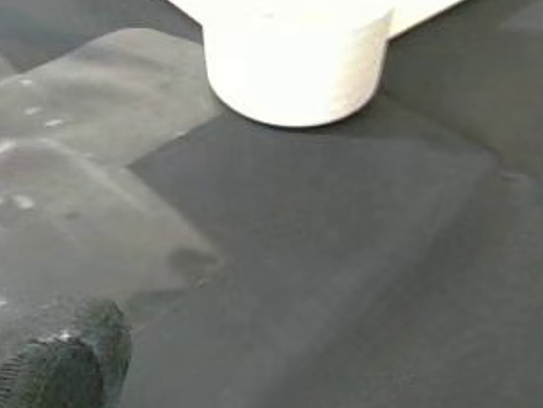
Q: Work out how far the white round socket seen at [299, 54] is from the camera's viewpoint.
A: around 8.1 inches
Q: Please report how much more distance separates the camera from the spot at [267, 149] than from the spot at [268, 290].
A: around 1.3 inches
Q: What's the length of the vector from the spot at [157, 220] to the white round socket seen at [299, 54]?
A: around 2.4 inches
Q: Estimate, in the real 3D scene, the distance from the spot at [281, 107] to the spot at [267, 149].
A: around 0.5 inches
